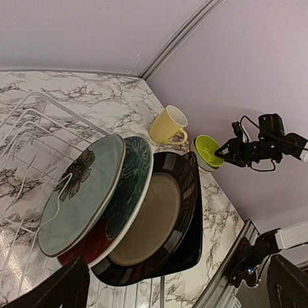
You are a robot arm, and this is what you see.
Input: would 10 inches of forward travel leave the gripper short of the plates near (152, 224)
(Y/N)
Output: N
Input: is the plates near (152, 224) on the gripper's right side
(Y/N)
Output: N
